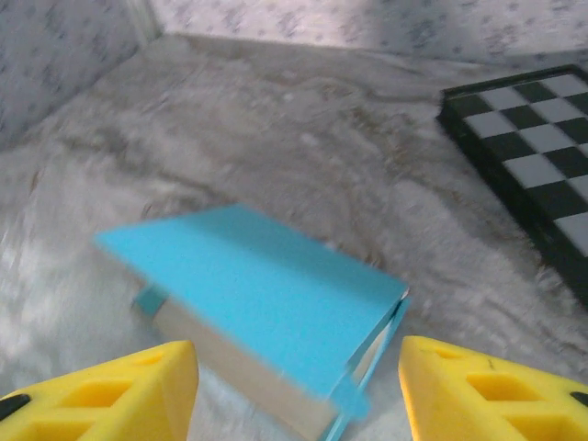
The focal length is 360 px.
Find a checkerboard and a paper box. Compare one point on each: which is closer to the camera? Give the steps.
Checkerboard: at (533, 147), depth ≈ 36.6 cm
Paper box: at (265, 286), depth ≈ 24.9 cm
Compare the depths: 24.9 < 36.6
Answer: paper box
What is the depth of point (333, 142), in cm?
46.6
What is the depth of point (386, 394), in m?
0.270
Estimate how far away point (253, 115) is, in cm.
52.5
